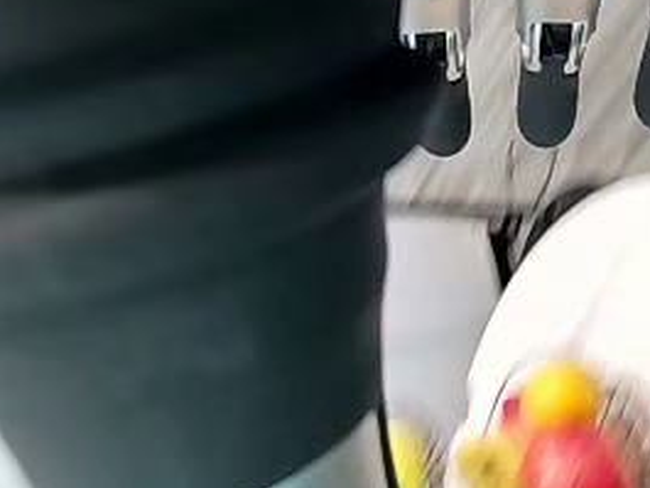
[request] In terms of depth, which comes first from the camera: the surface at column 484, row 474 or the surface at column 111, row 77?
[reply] surface at column 111, row 77
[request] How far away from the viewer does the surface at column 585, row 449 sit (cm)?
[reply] 57.8
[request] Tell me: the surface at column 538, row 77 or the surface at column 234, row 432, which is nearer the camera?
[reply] surface at column 234, row 432
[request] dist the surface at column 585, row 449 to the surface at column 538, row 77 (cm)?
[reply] 47.9
